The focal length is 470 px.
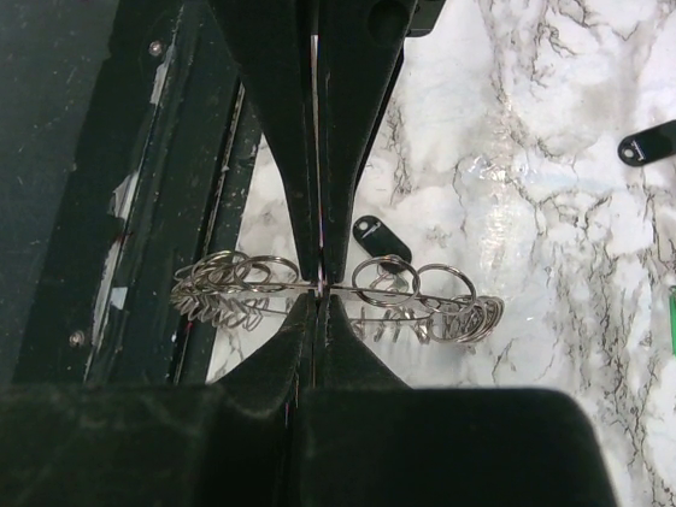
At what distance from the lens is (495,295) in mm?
306

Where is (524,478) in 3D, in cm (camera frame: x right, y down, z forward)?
(1.2, 1.5, 3.1)

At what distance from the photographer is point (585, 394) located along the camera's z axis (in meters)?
0.286

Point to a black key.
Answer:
(380, 237)

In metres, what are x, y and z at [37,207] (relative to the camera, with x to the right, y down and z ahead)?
(-0.242, -0.037, 0.378)

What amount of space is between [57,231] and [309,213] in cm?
32.4

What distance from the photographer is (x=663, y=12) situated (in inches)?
12.73

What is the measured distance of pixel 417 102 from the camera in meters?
0.342

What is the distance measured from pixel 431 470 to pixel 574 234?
0.313 meters

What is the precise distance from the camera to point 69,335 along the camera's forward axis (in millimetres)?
350

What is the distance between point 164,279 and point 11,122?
0.207m

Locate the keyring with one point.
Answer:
(434, 302)

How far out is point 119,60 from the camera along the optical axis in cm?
39.2

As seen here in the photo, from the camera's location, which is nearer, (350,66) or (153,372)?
(350,66)

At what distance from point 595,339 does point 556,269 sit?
0.049 m

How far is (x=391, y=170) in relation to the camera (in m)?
0.335

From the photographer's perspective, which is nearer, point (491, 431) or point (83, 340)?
point (491, 431)

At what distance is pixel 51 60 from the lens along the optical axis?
405mm
